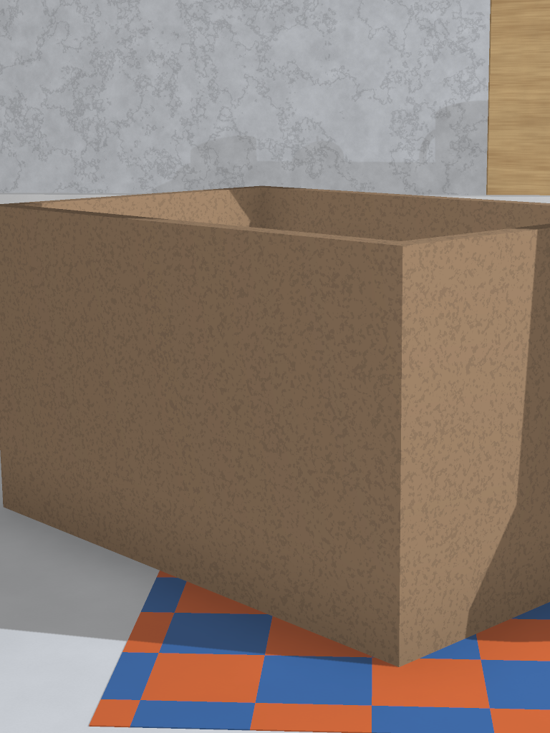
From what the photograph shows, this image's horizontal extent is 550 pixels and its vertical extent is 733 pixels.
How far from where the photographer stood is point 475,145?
371.7 centimetres

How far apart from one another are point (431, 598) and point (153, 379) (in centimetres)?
17.3

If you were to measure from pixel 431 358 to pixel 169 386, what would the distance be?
14.9 centimetres

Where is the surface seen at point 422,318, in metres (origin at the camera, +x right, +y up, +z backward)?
(0.057, 0.019, -0.516)

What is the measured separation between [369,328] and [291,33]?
344.2cm

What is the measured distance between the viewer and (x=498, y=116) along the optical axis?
2.023 m

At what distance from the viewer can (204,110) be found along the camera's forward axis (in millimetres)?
3967

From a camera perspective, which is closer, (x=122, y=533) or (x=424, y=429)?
(x=424, y=429)

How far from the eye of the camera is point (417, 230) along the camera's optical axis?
2.446 ft

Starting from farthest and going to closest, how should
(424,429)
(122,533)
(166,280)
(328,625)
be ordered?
1. (122,533)
2. (166,280)
3. (328,625)
4. (424,429)

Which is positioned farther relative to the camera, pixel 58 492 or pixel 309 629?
pixel 58 492

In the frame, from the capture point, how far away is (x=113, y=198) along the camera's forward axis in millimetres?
761

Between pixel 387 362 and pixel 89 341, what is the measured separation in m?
0.202

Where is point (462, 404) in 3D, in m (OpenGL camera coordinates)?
(0.076, -0.016, -0.541)

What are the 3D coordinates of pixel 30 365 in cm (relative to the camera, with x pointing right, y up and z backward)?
(-13.0, 0.1, -71.0)

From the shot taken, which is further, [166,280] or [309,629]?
[166,280]

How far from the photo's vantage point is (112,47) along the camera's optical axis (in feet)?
13.214

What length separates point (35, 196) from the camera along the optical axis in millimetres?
1262

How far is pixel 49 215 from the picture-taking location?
0.676 meters

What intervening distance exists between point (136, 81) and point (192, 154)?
28.1 cm

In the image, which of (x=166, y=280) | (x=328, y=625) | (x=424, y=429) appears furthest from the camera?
(x=166, y=280)

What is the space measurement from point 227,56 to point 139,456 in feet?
11.155

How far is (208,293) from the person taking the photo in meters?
0.592
